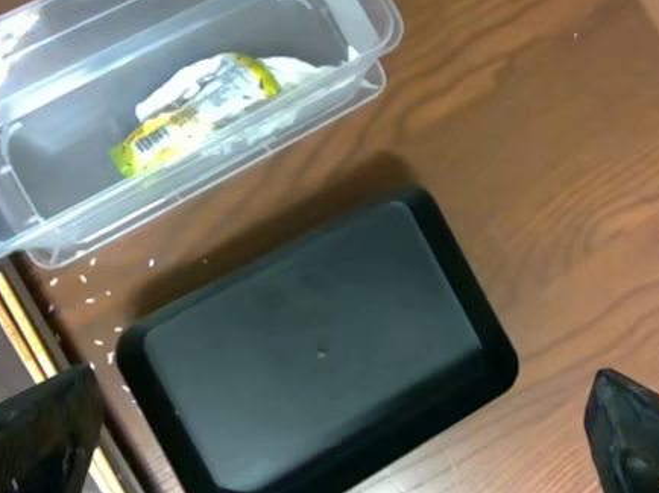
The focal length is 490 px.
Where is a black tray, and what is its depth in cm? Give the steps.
Position in the image: (313, 364)
Edges: (162, 448), (476, 282)
Span in the image = sqrt((476 - 162)^2 + (448 - 282)^2) = 355 px
Actual span: about 28.0 cm
Depth = focal length * actual span / span in the image = 490 * 28.0 / 355 = 38.6 cm
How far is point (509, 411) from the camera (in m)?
0.427
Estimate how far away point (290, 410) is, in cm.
40.1
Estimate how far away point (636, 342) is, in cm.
44.8
